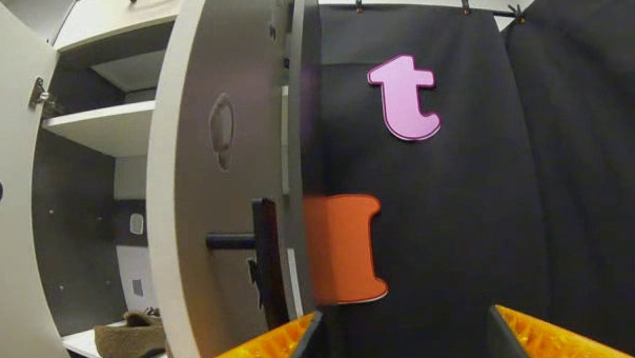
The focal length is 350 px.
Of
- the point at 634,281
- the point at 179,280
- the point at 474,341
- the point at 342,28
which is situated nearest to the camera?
the point at 179,280

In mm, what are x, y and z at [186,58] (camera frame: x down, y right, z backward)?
(-66, -70, -152)

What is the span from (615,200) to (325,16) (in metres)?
1.08

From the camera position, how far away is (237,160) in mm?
242

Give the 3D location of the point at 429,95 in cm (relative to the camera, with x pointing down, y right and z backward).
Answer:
(-26.6, 30.7, -87.5)

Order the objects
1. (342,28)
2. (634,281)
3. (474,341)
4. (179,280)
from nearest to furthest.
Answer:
1. (179,280)
2. (634,281)
3. (474,341)
4. (342,28)

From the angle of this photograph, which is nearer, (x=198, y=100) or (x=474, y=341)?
(x=198, y=100)

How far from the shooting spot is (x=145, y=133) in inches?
23.53

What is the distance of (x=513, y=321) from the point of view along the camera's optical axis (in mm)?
117

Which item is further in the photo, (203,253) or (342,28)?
(342,28)

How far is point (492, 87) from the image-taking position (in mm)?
869

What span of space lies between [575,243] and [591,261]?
8.3 cm

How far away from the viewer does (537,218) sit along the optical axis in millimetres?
754

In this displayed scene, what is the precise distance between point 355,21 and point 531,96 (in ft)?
2.12

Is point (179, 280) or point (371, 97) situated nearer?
point (179, 280)

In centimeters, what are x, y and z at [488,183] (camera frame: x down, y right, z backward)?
(2.0, 44.2, -79.7)

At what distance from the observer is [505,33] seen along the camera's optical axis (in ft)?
3.30

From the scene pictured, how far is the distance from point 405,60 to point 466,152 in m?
0.35

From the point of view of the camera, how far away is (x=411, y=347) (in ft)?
2.41

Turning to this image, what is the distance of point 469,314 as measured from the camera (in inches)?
28.64

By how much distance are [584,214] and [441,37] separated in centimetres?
75.5

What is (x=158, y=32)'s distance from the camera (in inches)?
20.03

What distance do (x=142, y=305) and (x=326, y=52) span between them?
939mm
